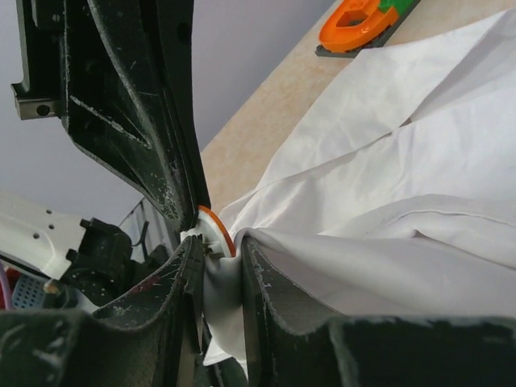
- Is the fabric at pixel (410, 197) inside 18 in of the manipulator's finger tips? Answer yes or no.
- Yes.
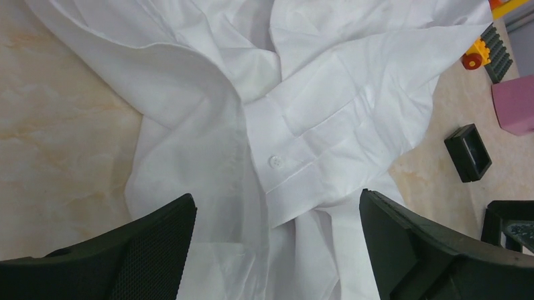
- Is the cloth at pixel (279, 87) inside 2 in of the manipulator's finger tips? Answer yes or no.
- No.
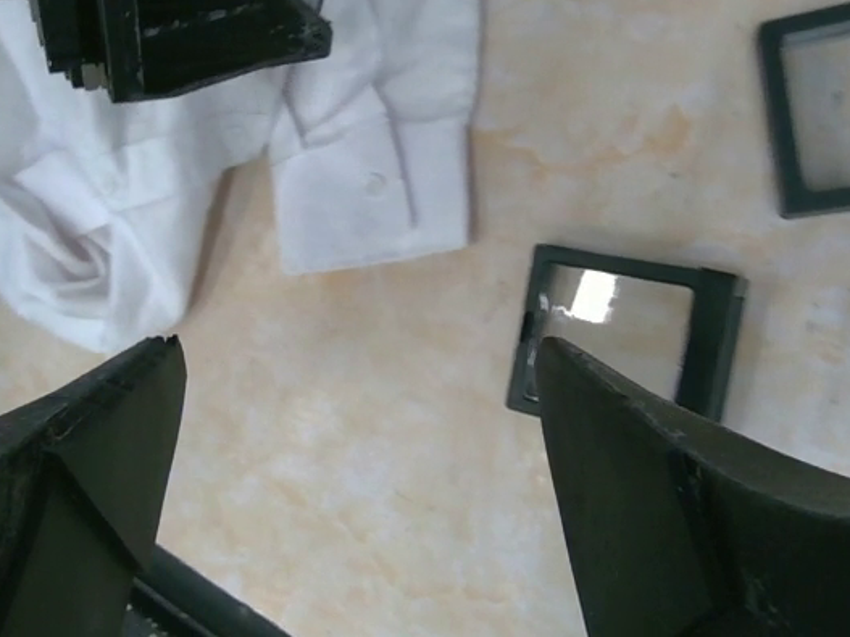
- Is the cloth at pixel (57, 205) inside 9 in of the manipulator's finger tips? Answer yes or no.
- No.
